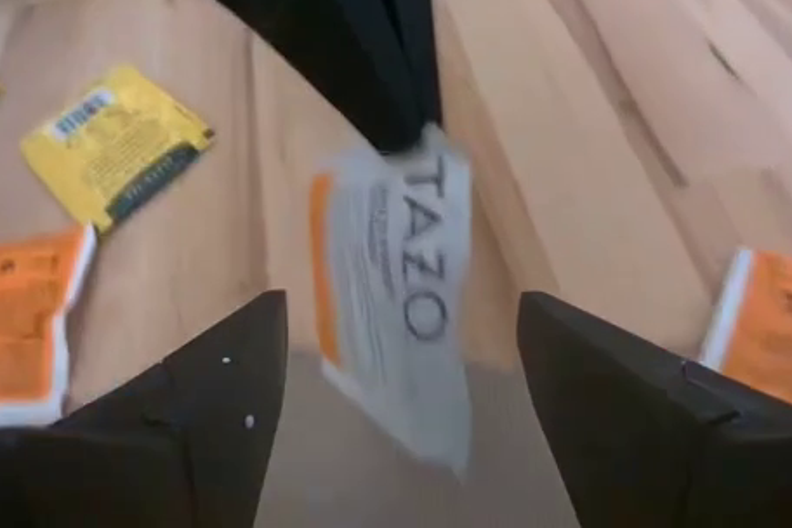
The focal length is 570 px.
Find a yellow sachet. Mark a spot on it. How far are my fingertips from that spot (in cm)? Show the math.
Where the fingertips would meet: pixel (411, 314), depth ≈ 10.9 cm
Yellow sachet: pixel (127, 138), depth ≈ 24.1 cm
Forward = object depth − fingertip depth = 24.1 − 10.9 = 13.2 cm
Right of the fingertips ≈ -10.8 cm
Down from the fingertips ≈ -5.3 cm
Straight-line distance = √(forward² + right² + down²) = √(13.2² + (-10.8)² + (-5.3)²) = 17.9 cm
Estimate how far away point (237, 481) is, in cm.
7.4
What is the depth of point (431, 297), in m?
0.108
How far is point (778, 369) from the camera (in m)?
0.148
